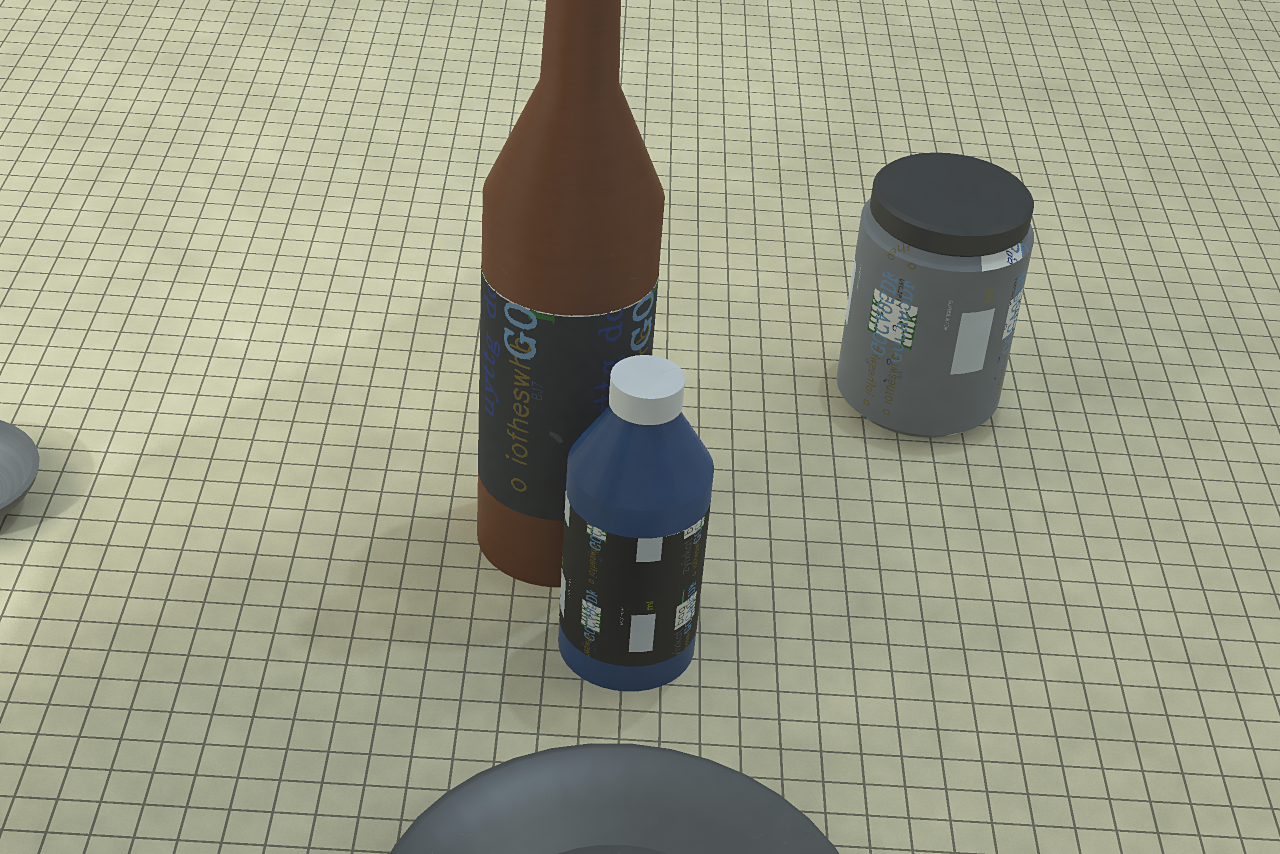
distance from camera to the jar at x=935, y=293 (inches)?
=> approx. 37.0 inches
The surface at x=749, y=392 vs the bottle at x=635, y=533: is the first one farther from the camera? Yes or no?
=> yes
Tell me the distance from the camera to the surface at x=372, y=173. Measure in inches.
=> approx. 46.4 inches
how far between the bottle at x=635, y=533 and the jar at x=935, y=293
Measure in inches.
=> approx. 9.4 inches
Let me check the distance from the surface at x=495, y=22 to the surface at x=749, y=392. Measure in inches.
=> approx. 17.9 inches
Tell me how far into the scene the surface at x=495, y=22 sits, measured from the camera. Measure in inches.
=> approx. 53.4 inches
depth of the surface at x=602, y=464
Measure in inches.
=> approx. 30.8 inches
